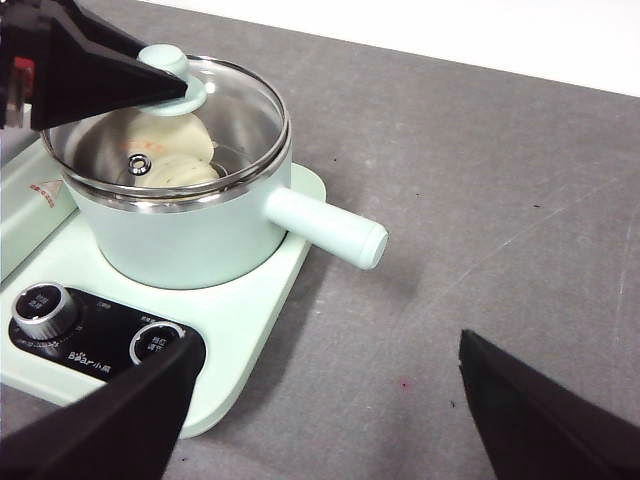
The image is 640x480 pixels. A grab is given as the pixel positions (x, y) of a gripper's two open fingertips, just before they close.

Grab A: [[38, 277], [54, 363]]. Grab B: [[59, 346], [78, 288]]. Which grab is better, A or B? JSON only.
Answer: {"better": "A", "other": "blocked"}

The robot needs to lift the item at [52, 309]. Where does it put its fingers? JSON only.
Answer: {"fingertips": [[9, 300], [93, 328]]}

